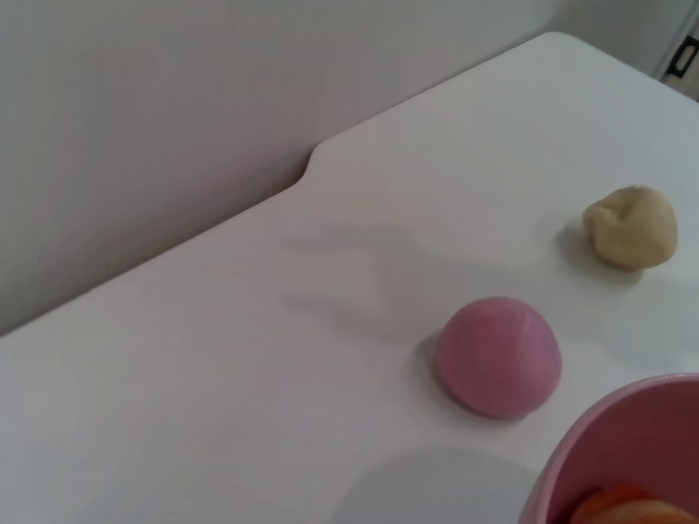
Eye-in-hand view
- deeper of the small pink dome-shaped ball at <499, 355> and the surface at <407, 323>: surface at <407, 323>
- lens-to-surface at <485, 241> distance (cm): 45.1
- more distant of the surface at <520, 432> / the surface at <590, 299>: surface at <590, 299>
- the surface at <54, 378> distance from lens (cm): 32.2
